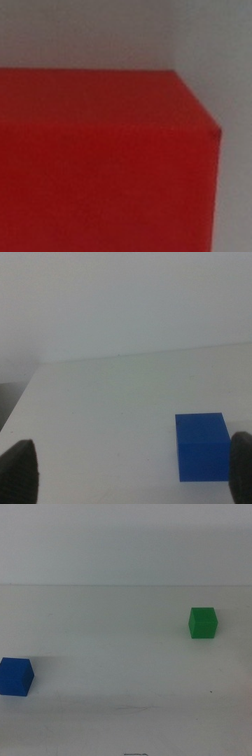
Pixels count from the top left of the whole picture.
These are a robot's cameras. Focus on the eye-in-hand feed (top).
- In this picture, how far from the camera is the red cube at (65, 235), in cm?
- 11 cm
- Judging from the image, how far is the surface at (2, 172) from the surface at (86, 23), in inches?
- 2 in
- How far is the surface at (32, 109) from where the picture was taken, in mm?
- 115 mm
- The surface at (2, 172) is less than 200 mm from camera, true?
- yes
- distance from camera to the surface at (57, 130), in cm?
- 11 cm
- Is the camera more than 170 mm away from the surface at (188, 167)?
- no
